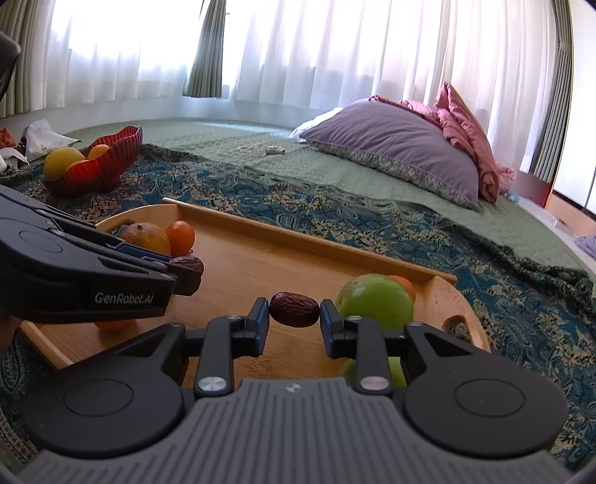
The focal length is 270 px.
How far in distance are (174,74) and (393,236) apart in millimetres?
1605

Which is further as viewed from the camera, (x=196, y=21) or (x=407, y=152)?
(x=196, y=21)

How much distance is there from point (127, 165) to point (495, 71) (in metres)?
1.813

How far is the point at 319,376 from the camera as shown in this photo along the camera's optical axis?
6.60 inches

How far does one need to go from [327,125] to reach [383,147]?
0.239m

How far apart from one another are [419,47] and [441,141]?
86.1 centimetres

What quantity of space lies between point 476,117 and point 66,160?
1793 millimetres

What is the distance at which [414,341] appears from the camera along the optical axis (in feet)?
0.249

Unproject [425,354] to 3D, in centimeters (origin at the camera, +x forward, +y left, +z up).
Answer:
(6.7, -3.7, -3.3)

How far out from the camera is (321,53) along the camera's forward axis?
1.361 metres

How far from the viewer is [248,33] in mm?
1371

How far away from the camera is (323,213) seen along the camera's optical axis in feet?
1.424

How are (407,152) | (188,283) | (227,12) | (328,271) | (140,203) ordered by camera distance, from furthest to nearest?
1. (227,12)
2. (407,152)
3. (140,203)
4. (328,271)
5. (188,283)

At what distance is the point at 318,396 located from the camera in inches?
2.09

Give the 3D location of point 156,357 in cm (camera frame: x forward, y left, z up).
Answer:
(6.4, 3.7, -3.3)

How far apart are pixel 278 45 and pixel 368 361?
5.888 feet

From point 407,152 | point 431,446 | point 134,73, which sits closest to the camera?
point 431,446

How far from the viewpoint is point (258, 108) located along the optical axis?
1608 millimetres

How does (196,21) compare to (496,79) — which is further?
(196,21)

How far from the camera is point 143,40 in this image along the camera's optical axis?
101.2cm

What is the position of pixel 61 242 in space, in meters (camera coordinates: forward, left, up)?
(0.082, 0.093, -0.002)

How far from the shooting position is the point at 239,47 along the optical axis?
56.32 inches

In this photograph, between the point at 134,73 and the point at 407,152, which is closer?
the point at 407,152
